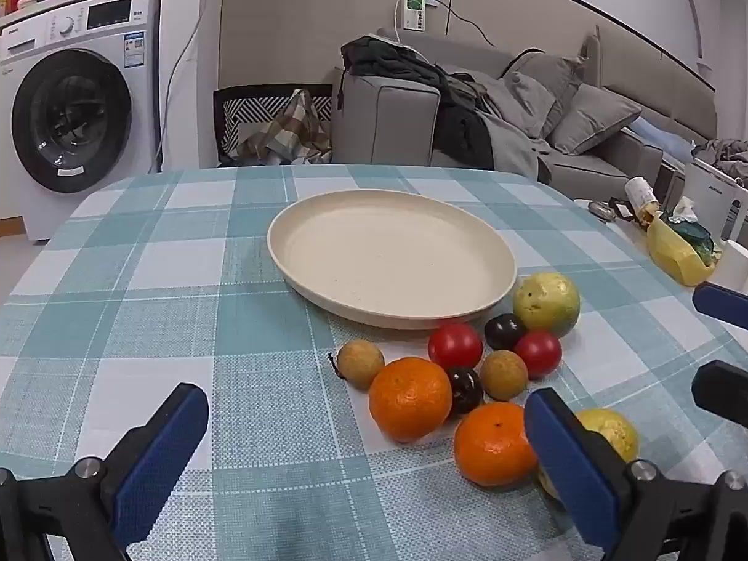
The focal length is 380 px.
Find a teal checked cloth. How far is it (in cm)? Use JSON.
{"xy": [301, 532], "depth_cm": 13.1}
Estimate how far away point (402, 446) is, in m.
0.173
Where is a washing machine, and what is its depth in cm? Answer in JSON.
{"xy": [79, 65], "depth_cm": 75.0}
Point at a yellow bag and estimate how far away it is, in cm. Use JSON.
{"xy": [670, 251], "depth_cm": 52.3}
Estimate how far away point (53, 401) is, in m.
0.155
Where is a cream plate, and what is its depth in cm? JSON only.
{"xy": [376, 257], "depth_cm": 31.3}
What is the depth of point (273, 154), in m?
1.482
